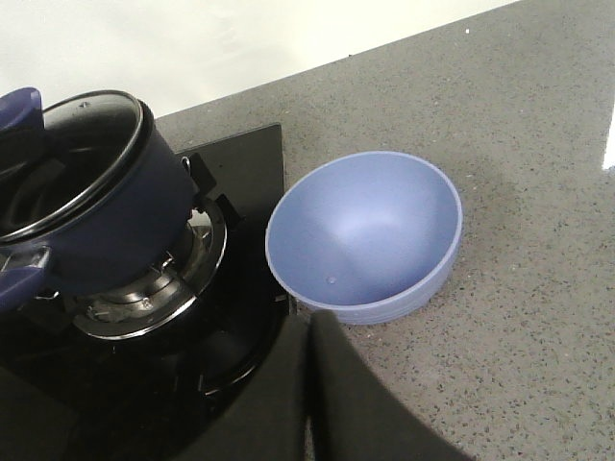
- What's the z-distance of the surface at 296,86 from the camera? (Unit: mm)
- 624 mm
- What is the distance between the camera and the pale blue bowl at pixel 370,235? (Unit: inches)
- 16.4 in
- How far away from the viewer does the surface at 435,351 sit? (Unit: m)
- 0.346 m
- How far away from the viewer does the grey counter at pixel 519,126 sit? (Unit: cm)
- 46.3 cm
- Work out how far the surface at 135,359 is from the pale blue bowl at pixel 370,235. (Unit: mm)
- 234 mm
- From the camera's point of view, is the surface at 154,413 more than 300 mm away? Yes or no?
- yes
